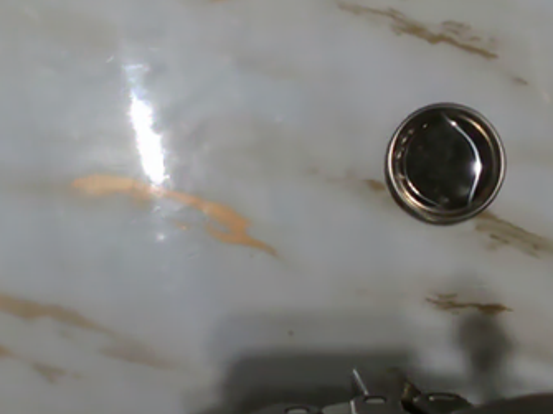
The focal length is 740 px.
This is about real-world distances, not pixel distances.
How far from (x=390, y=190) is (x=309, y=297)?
0.070m

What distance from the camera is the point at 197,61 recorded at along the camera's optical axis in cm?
38.3

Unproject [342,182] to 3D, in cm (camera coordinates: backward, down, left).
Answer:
(-38.9, -1.3, -3.4)

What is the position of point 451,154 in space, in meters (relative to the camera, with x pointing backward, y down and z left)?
(-0.391, -0.027, -0.091)

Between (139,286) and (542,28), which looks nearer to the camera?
(139,286)

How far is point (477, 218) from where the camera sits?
1.303 feet

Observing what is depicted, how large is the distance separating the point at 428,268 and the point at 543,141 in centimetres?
9.3

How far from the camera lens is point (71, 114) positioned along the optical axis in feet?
1.228

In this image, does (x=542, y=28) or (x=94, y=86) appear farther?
(x=542, y=28)

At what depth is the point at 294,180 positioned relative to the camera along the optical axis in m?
0.386

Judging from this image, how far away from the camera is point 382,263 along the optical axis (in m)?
0.390

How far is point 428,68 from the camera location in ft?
1.307

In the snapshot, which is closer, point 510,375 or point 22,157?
point 22,157

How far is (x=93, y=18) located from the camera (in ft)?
1.240

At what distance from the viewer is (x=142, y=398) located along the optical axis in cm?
37.1

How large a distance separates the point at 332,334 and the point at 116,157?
14.3cm

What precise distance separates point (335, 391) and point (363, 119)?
0.142 m

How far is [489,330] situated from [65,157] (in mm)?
237

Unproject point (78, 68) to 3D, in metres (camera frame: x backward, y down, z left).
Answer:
(-0.376, -0.070, 0.100)

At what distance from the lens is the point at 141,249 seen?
375 mm

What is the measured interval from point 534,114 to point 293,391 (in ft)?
0.637
